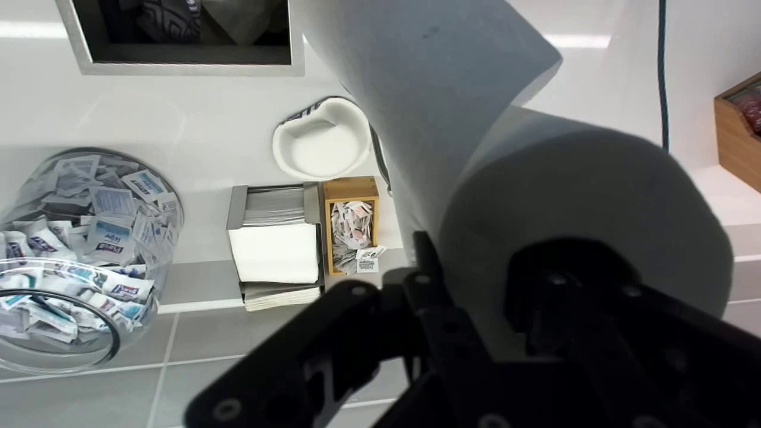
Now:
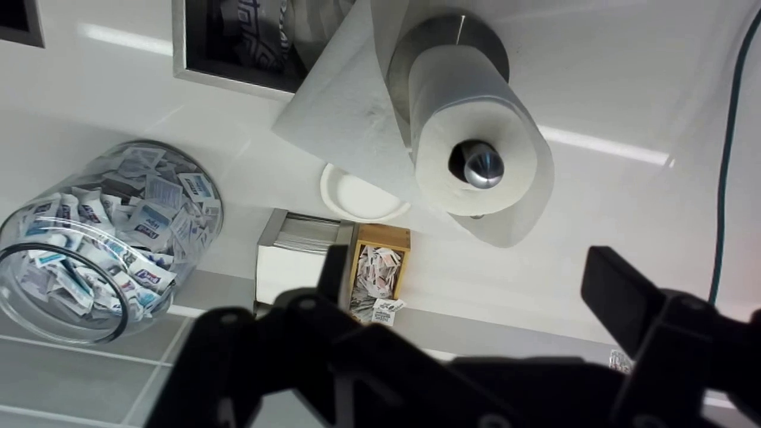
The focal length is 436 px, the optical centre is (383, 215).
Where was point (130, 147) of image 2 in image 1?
[60, 161]
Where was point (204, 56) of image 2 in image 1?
[108, 41]
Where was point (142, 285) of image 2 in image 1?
[123, 300]
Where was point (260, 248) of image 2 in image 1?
[231, 233]
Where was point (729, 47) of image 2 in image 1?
out of view
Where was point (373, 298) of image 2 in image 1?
[354, 250]
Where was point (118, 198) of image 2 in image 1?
[67, 222]
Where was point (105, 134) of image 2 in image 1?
[26, 152]
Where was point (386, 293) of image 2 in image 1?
[365, 243]
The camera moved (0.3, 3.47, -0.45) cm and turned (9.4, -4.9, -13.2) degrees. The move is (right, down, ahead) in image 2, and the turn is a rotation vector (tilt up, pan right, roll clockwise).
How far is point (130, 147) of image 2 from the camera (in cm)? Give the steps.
In image 1: (60, 161)
Lens distortion: small
With the camera's turn undone = (60, 161) rotated by (-9.4, 4.9, 13.2) degrees = (131, 170)
Disparity in y = 170 - 147 = 23 px
Pixels from centre = 170 - 215 = -45 px
Depth = (focal length · move down - pixels from centre · move ahead) / disparity = (436 · 3.47 - (-45) · (-0.45)) / 23 = (1512.92 - 20.25) / 23 = 1492.67 / 23 = 64.9 cm
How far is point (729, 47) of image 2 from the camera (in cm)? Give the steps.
In image 1: out of view, so can't triangulate
Depth by eye ≈ 59.1 cm
